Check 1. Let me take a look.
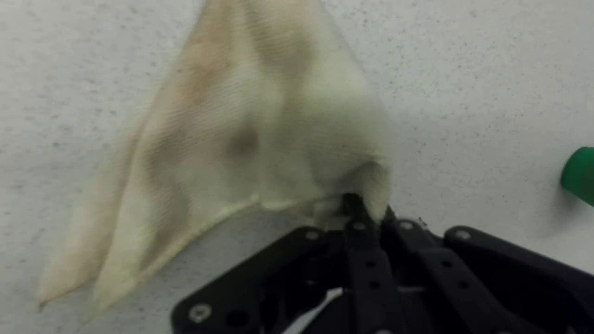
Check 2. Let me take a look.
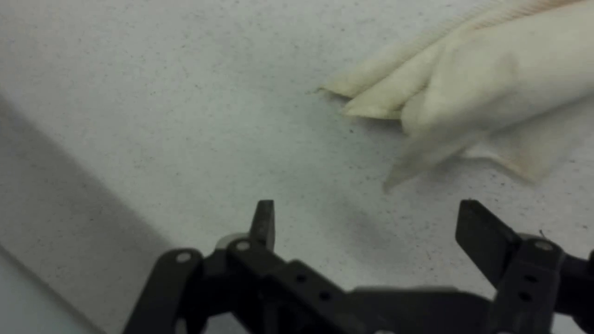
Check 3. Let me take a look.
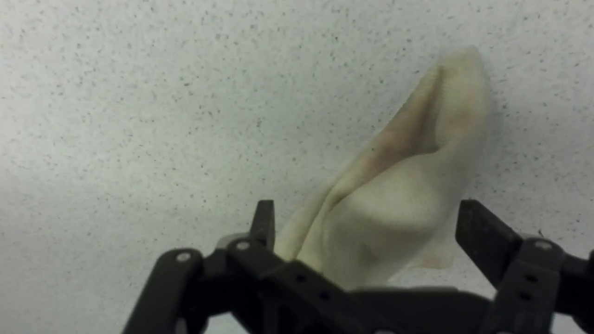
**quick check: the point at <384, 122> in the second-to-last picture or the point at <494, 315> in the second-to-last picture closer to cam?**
Looks like the point at <494, 315> in the second-to-last picture.

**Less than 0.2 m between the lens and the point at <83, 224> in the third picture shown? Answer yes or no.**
No.

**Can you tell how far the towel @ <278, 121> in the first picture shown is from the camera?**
Somewhere near 0.173 m.

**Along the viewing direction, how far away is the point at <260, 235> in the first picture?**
It's roughly 0.224 m from the lens.

